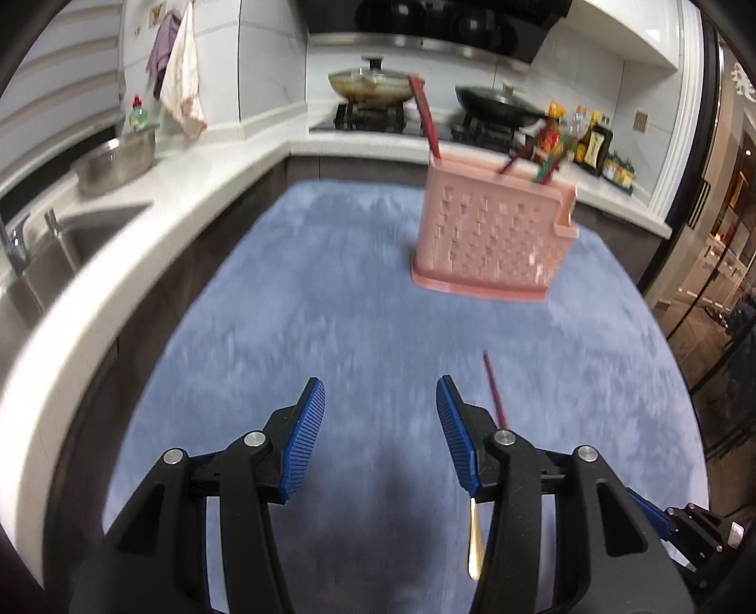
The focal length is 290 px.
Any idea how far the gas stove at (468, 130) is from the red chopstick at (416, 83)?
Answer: 31.4 inches
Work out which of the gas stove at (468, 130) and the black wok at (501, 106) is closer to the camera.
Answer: the black wok
